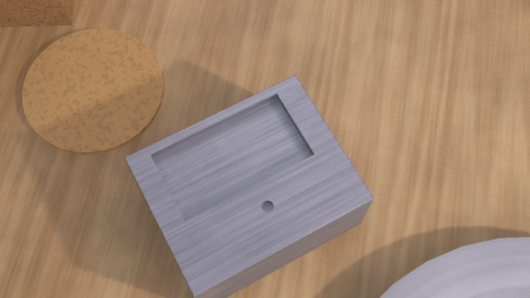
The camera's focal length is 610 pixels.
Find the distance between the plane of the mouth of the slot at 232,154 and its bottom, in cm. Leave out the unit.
0.6
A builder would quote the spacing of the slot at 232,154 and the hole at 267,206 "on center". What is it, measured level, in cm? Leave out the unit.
3.6
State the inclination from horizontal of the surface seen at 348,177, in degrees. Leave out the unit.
0
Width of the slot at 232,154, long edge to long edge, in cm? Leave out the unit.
4.4
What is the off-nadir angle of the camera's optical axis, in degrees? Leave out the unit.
22
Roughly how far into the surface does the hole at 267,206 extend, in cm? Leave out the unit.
0.4
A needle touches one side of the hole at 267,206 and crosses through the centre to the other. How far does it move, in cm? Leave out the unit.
0.7
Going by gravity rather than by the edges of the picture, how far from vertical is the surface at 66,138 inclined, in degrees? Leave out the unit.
90
